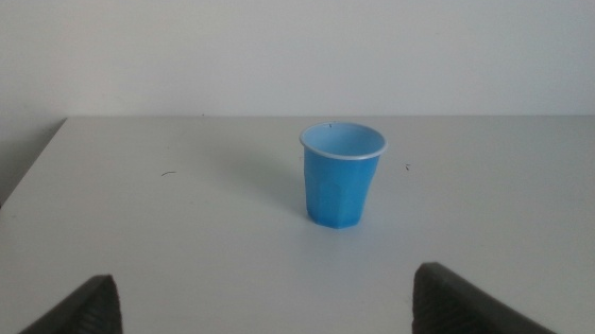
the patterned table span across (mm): not in this picture
the cup measured width (mm): 57
